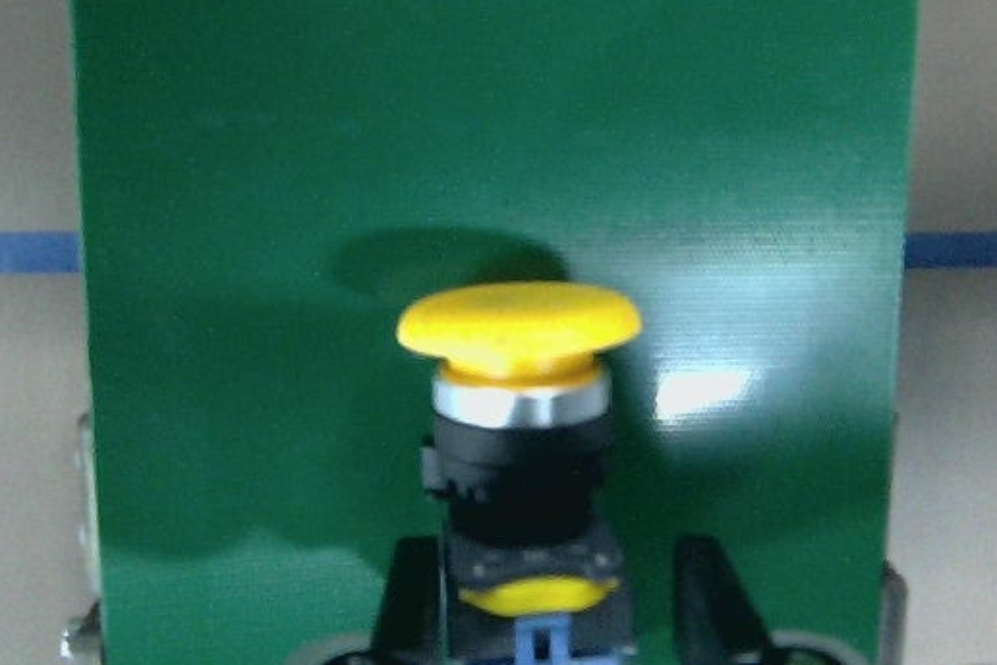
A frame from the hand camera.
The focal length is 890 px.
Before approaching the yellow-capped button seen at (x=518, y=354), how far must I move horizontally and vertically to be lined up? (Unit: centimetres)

left: 0.9; up: 4.5

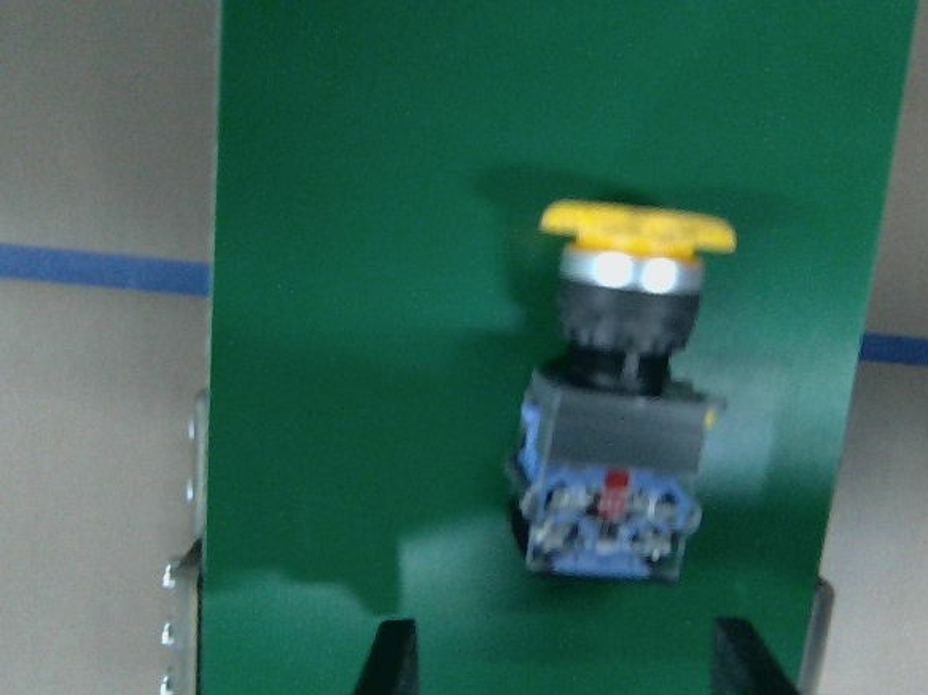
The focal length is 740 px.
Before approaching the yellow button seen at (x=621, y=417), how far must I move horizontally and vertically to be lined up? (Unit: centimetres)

right: 0.9; up: 5.3

